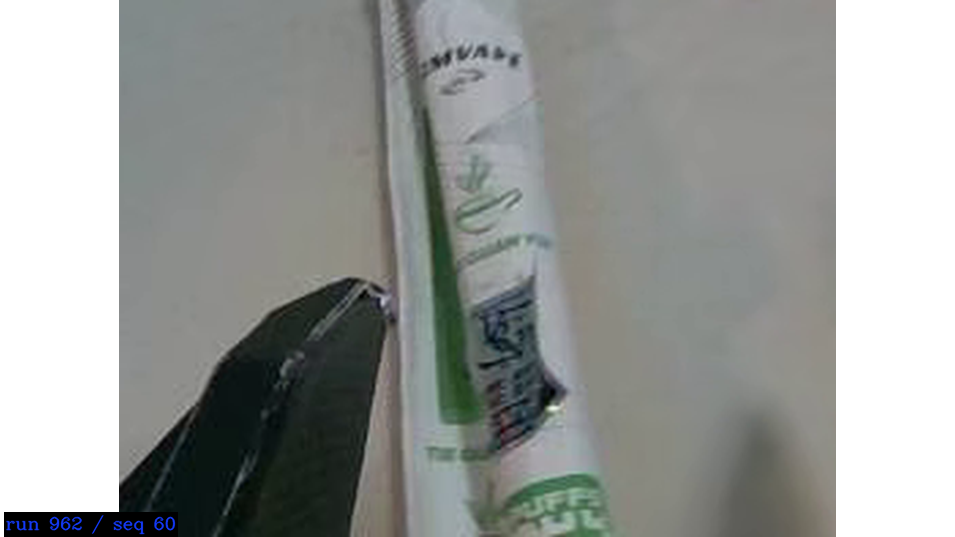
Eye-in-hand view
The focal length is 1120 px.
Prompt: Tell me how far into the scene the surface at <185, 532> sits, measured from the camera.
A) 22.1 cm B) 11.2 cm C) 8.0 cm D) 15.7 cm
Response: C

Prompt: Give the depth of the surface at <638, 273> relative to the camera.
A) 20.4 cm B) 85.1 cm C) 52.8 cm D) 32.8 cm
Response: A

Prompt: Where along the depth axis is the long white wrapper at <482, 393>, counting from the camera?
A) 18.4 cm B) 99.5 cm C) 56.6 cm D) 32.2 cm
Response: A

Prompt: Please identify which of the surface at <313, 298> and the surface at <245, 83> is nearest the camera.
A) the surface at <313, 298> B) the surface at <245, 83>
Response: A

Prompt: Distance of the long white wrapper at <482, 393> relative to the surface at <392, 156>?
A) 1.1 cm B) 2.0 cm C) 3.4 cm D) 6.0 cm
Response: D

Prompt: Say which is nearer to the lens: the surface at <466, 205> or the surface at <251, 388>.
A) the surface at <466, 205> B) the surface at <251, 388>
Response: B

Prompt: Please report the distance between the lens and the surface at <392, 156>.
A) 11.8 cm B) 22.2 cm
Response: B

